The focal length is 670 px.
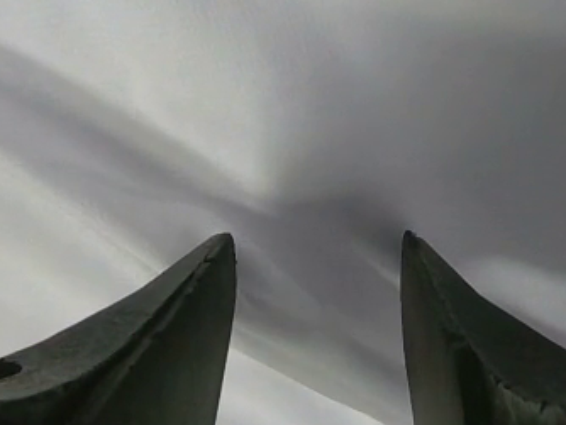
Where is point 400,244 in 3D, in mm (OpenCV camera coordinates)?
(29, 8, 164)

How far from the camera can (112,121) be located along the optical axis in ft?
0.525

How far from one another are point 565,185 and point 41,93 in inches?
4.83

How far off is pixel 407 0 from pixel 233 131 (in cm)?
5.0

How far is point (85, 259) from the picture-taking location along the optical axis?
193 millimetres

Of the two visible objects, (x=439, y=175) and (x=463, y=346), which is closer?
(x=463, y=346)

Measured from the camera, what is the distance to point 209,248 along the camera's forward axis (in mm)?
136

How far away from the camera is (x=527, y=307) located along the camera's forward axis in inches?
6.53

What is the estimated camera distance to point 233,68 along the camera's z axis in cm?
14.4

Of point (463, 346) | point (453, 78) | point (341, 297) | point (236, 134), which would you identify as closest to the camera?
point (463, 346)

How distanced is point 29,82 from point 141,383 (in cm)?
9.9

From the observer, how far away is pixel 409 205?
0.156m

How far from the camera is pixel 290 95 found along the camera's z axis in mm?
145

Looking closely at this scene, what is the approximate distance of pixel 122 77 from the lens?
0.497 ft

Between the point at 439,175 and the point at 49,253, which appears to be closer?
the point at 439,175

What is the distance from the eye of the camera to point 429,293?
106mm

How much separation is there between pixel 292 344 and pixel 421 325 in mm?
89

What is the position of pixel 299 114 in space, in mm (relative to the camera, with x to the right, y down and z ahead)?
(4, -22, 147)

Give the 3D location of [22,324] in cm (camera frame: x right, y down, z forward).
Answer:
(-8.1, 3.5, 21.8)

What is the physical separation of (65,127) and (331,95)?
67 mm

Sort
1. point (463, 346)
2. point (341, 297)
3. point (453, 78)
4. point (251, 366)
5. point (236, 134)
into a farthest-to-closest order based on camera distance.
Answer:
point (251, 366), point (341, 297), point (236, 134), point (453, 78), point (463, 346)

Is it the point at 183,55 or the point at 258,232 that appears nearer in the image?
the point at 183,55
